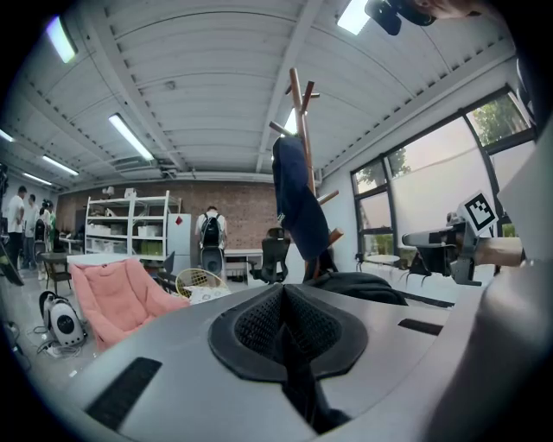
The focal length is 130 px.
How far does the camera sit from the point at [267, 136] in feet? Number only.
6.7
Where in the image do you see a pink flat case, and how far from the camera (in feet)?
not in this picture
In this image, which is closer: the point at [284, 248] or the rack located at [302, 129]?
rack located at [302, 129]
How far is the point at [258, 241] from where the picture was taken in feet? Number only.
10.7
